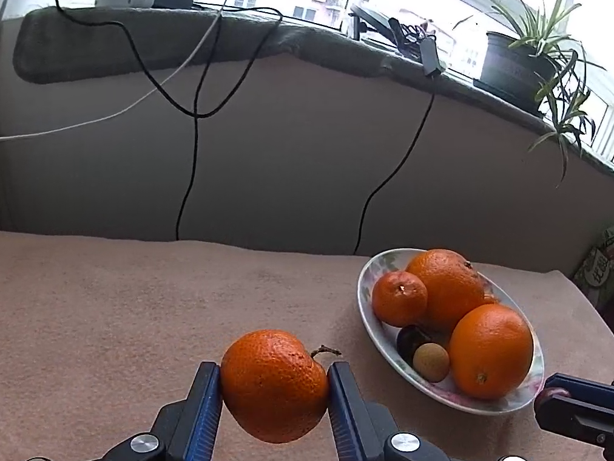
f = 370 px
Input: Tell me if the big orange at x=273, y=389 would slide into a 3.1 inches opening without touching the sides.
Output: yes
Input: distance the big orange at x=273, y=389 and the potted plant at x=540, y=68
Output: That's roughly 24.7 inches.
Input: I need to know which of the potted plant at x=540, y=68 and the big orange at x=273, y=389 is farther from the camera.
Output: The potted plant is further.
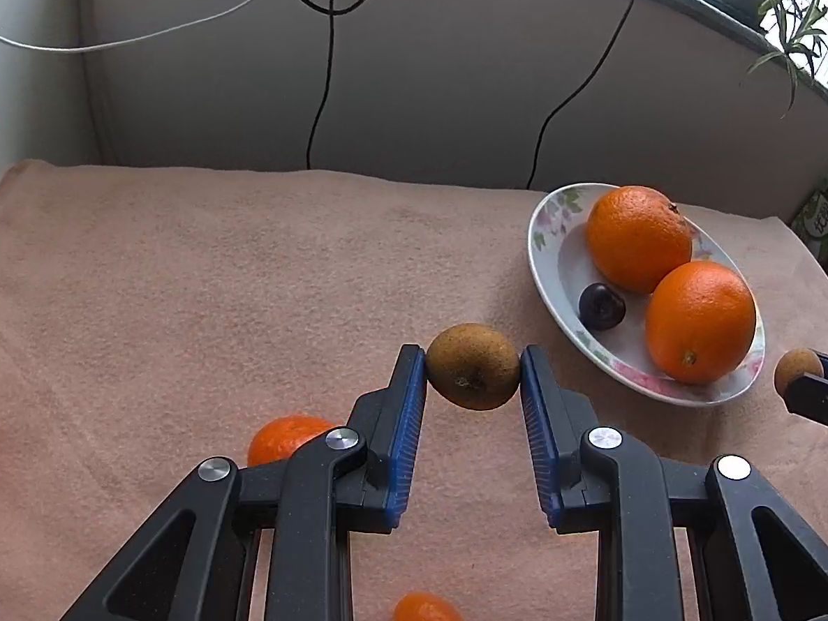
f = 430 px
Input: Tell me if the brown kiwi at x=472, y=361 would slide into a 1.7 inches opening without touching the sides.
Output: yes
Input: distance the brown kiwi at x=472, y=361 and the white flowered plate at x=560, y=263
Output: That's roughly 6.2 inches.
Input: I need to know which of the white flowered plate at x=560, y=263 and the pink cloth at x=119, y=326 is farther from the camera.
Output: The white flowered plate is further.
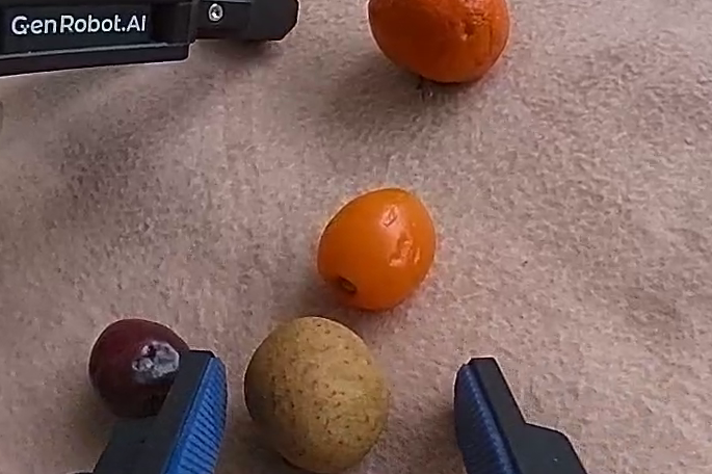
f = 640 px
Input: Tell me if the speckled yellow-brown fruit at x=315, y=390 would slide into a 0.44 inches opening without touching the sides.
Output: no
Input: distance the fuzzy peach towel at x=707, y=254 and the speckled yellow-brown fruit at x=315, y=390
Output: That's roughly 3.8 inches.
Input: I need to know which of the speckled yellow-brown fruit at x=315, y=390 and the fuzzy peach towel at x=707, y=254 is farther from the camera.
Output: The fuzzy peach towel is further.
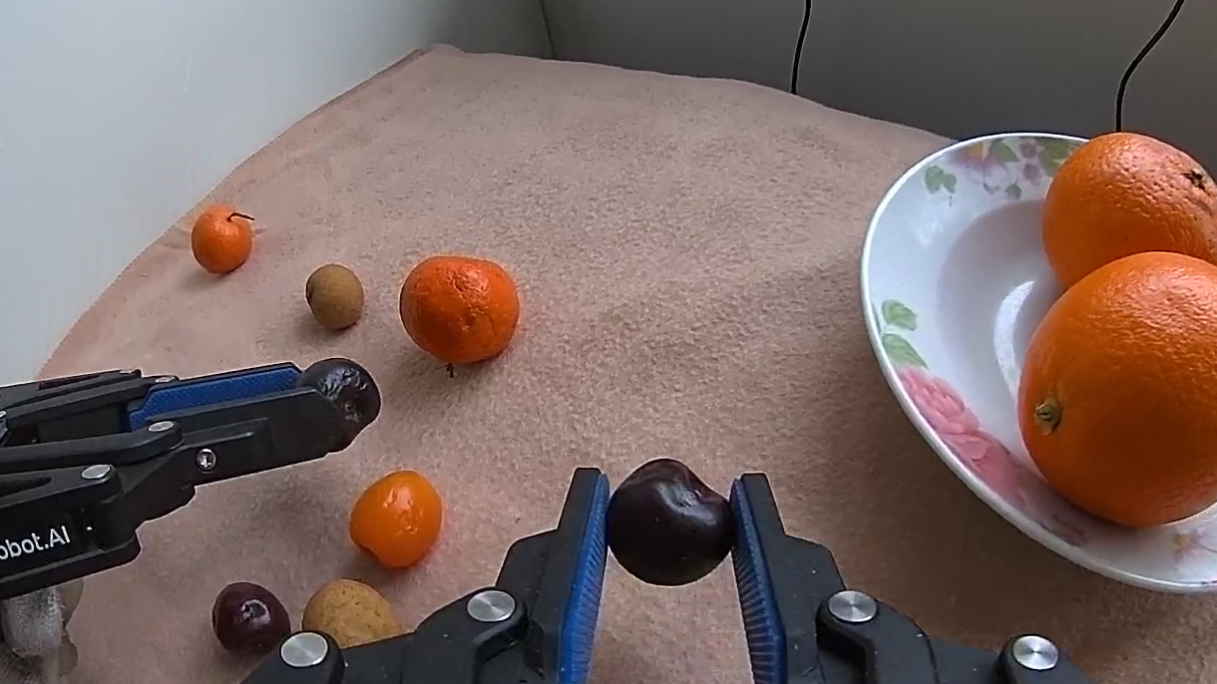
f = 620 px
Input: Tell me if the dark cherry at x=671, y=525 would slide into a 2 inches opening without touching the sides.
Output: yes
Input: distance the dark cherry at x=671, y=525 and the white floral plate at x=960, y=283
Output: That's roughly 5.1 inches.
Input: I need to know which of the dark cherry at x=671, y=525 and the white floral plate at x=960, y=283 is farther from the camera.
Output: The white floral plate is further.
